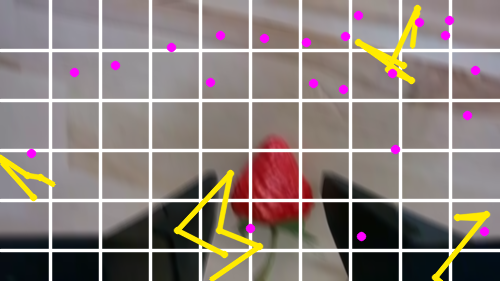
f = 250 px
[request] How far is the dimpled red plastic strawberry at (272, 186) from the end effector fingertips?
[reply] 17 millimeters
